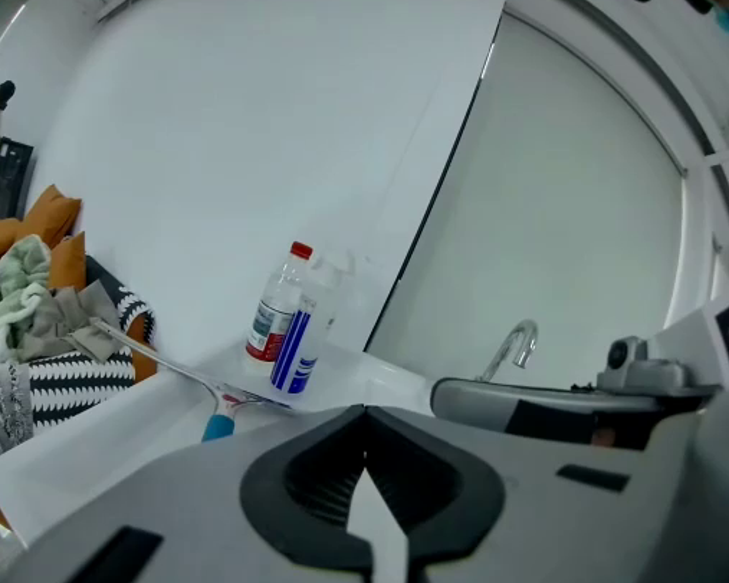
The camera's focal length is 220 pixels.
[request] Depth estimate for the surface at (x=225, y=308), please. (in millimetres) Answer in JSON.
[reply] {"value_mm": 509}
[request] Depth estimate for the surface at (x=361, y=167), please. (in millimetres) Answer in JSON.
[reply] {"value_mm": 459}
[request] Depth estimate for the surface at (x=361, y=487), please. (in millimetres) Answer in JSON.
[reply] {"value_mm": 195}
